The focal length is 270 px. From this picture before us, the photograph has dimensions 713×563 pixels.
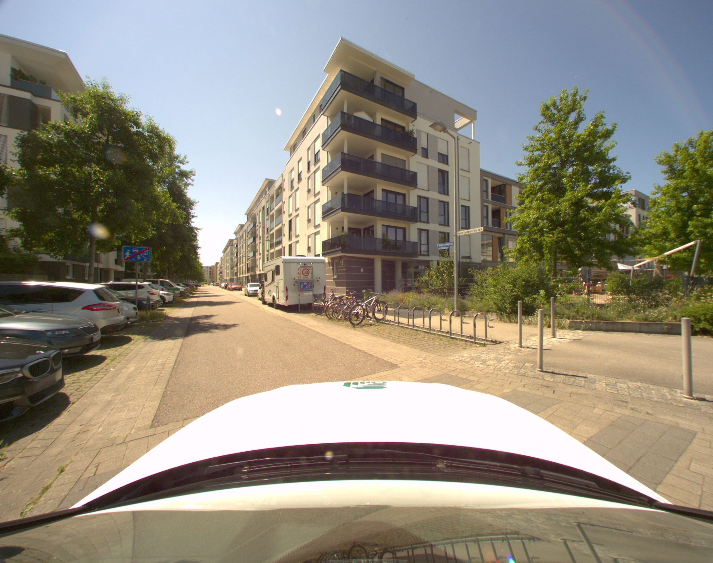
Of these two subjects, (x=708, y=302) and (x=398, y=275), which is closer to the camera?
(x=708, y=302)

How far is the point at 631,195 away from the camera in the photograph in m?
9.66

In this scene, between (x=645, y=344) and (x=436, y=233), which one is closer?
(x=645, y=344)

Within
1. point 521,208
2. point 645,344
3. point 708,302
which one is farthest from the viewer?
point 521,208

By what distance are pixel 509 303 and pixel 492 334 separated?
9.09 feet

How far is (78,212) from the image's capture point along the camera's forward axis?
1172cm

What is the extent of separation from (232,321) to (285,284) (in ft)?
10.9

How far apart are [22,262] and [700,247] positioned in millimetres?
37886

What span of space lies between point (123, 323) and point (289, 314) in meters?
5.67

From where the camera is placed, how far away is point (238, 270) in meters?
76.9

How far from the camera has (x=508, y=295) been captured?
893 cm

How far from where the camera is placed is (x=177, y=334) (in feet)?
26.9

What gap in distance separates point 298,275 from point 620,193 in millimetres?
13372

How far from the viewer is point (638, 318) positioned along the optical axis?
7.18m

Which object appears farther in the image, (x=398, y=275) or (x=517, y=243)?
(x=398, y=275)

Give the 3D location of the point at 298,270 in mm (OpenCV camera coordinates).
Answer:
(-3015, -459, 12839)

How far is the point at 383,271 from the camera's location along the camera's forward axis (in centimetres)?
2345

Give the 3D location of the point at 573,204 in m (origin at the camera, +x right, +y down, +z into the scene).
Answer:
(8.38, -2.93, 10.55)

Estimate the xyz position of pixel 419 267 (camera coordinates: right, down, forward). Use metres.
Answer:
(6.37, -1.37, 29.16)

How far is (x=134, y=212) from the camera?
10146mm

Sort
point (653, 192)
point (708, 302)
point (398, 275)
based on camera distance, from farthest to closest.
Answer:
point (398, 275) → point (653, 192) → point (708, 302)

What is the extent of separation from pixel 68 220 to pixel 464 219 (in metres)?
28.9

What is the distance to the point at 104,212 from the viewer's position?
38.3 feet
